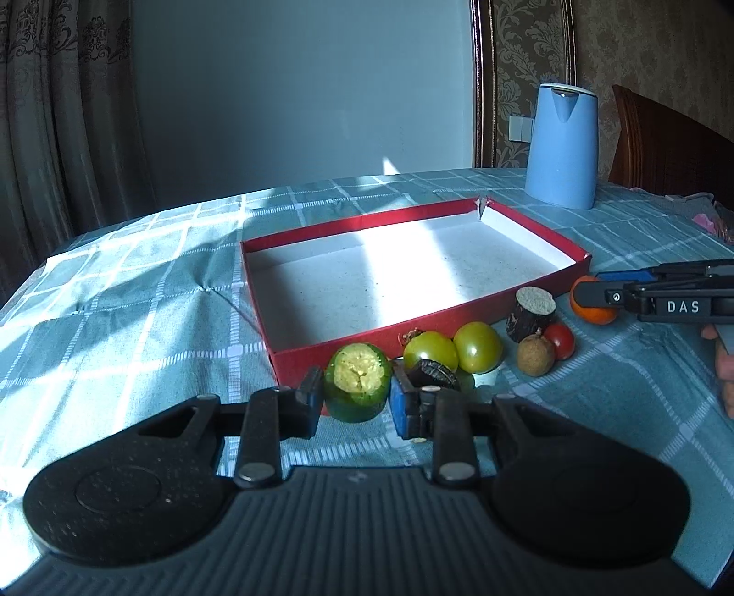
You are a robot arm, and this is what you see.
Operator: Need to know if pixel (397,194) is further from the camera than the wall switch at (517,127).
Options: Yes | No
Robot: No
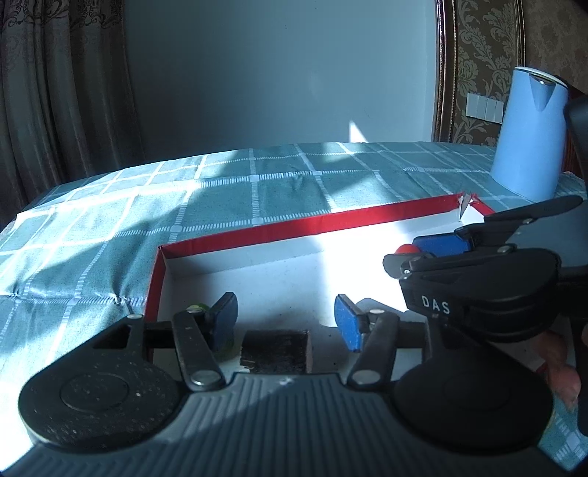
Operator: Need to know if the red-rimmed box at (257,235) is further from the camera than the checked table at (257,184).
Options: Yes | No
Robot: No
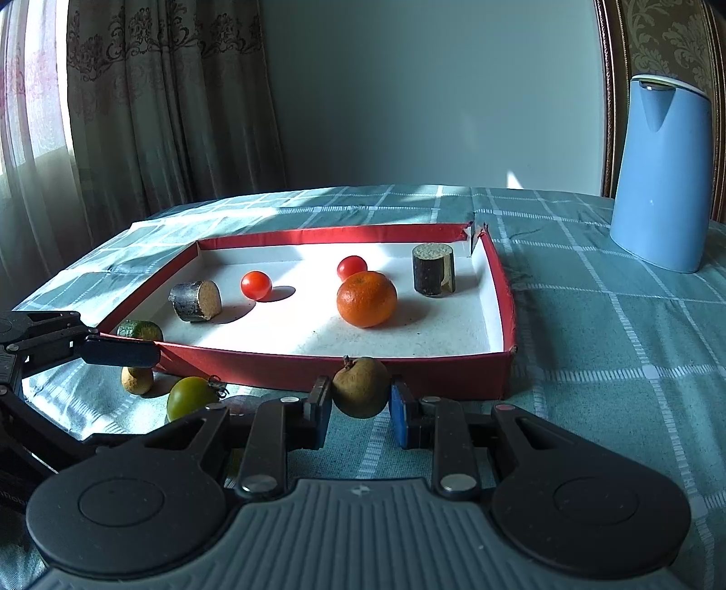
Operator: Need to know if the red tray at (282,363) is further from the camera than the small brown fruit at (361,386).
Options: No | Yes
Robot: Yes
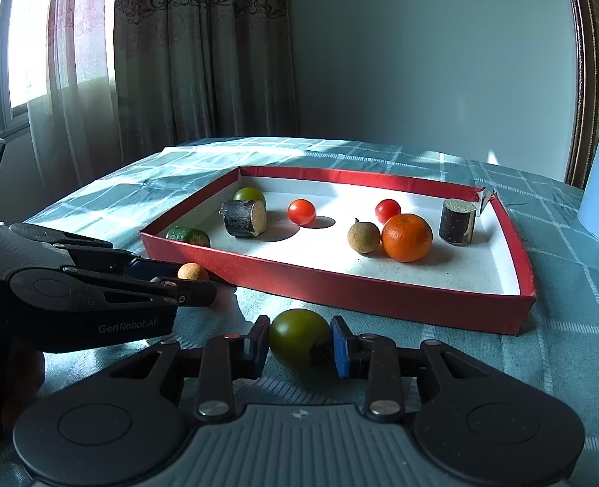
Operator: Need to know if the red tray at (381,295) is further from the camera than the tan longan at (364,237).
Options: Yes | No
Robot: No
